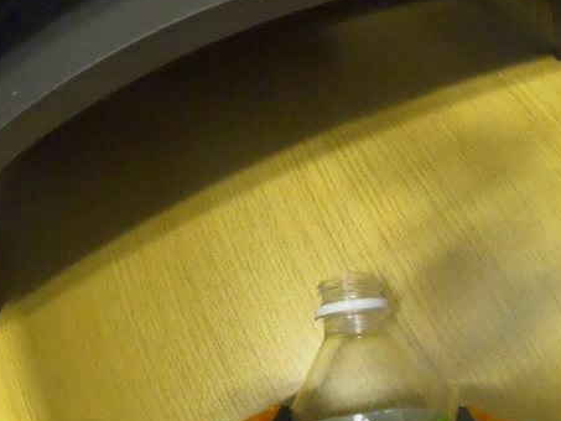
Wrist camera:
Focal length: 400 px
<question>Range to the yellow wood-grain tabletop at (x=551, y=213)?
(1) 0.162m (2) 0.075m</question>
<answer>(1) 0.162m</answer>
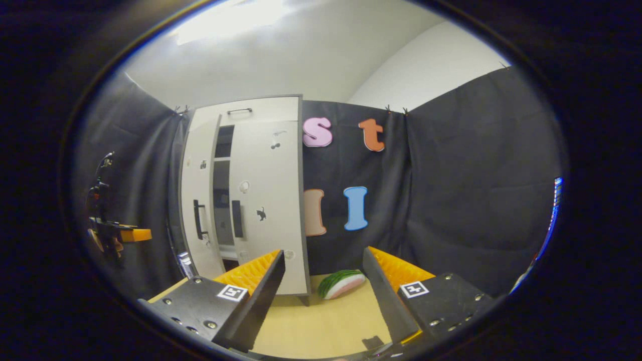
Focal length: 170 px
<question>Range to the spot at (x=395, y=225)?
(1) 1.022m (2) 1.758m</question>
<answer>(1) 1.022m</answer>
